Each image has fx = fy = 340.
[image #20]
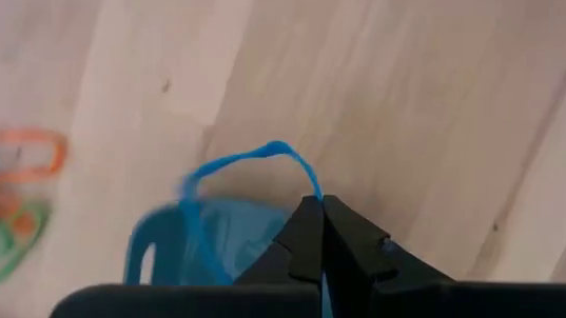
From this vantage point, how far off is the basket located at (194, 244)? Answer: It's roughly 22.3 cm from the lens.
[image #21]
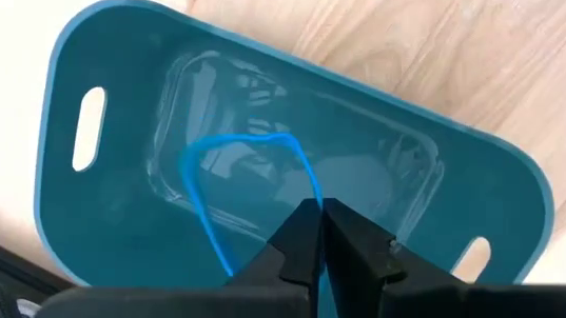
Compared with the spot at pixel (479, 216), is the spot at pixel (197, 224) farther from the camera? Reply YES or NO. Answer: YES.
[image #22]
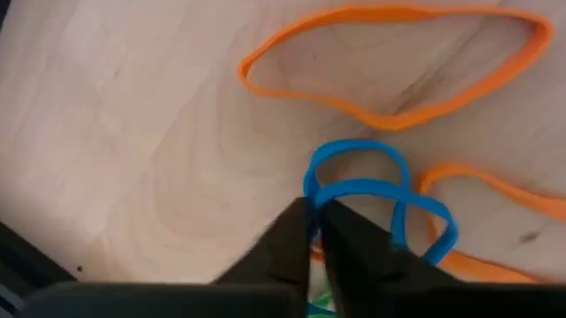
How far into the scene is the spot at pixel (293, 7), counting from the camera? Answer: Close to 9.5 cm.
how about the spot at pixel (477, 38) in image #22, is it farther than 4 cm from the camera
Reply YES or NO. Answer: YES.
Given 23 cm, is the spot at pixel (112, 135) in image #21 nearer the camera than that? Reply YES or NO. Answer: YES.
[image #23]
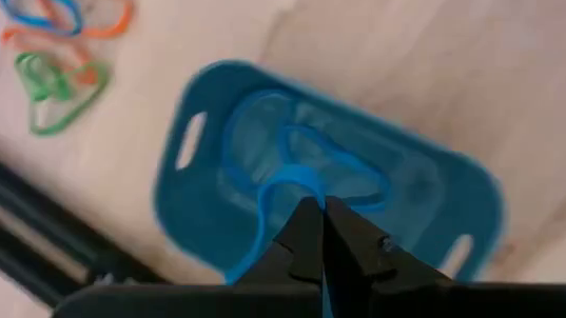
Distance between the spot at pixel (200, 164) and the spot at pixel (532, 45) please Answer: That's roughly 19.3 cm.
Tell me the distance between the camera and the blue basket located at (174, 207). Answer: 18.8 cm or so.
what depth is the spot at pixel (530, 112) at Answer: It's roughly 18.1 cm from the lens.
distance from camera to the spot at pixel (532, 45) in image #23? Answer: 17.5 cm, roughly.
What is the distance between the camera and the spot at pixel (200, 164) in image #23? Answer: Roughly 20.5 cm.
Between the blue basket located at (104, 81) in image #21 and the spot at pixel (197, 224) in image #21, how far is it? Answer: 7.9 cm or so.
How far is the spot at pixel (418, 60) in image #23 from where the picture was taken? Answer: About 18.9 cm.
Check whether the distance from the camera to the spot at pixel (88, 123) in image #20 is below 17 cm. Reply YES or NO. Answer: NO.
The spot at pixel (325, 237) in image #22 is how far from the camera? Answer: That's 9.8 cm.
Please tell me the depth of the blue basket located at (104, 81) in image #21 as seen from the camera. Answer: 12.0 cm from the camera.
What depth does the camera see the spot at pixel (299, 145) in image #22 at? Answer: The spot at pixel (299, 145) in image #22 sits about 11.0 cm away.
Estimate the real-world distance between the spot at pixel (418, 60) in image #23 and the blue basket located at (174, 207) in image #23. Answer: It's about 15.9 cm.
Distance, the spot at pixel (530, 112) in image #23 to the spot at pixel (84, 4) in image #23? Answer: Roughly 28.5 cm in a straight line.
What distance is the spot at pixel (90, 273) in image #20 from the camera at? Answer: 24.5 cm from the camera.
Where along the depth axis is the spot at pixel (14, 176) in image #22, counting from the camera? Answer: It's roughly 14.5 cm from the lens.
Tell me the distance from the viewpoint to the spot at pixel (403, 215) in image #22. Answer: Approximately 10.7 cm.
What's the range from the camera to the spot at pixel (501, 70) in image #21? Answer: Looks like 14.0 cm.
